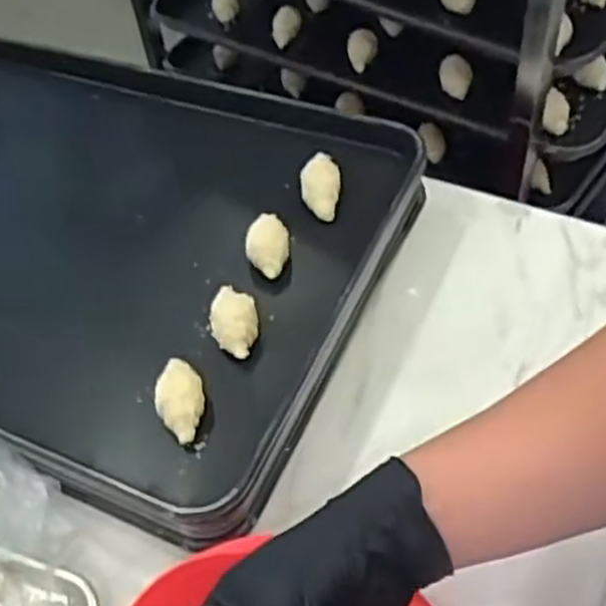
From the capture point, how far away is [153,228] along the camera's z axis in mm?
718

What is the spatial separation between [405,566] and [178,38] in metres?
0.93

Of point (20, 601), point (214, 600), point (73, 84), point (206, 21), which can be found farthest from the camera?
point (206, 21)

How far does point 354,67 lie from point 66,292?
0.48 m

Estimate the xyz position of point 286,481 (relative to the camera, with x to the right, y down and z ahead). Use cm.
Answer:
(-1.2, 12.8, 57.7)

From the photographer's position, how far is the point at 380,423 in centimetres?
60.9

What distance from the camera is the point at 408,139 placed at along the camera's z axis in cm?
72.8

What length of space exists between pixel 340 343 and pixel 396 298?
8.3cm

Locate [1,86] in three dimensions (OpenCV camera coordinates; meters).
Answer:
(-0.336, -0.241, 0.874)

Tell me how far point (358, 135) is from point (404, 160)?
2.09 inches

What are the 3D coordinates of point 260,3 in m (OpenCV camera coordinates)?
(-0.056, -0.392, 1.053)

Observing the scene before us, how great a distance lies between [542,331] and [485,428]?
291mm

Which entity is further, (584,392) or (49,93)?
(49,93)

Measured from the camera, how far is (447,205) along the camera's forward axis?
0.74 meters

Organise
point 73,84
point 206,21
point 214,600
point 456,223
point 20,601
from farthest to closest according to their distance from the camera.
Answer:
point 206,21 > point 73,84 > point 456,223 > point 20,601 > point 214,600

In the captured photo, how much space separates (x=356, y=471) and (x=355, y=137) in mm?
313

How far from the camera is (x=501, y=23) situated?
2.688ft

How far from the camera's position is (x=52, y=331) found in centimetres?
71.1

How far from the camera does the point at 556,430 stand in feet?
1.31

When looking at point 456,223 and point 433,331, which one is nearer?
point 433,331

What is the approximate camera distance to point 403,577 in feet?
1.32

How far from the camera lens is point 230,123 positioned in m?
0.79

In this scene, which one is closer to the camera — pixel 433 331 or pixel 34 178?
pixel 433 331
